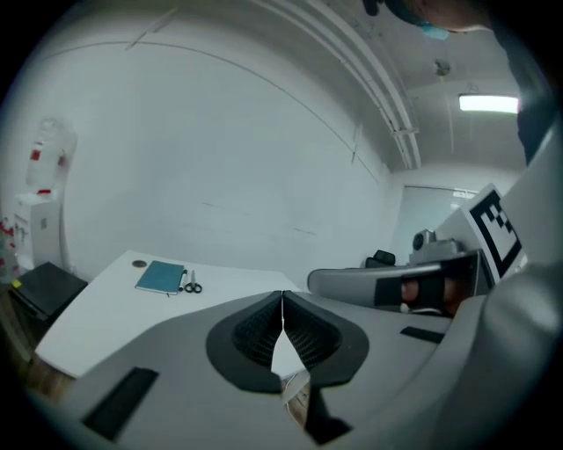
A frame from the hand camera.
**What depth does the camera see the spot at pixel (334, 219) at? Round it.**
~137 cm

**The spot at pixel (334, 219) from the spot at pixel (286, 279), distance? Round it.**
~90 cm

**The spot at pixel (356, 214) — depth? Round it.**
~158 cm

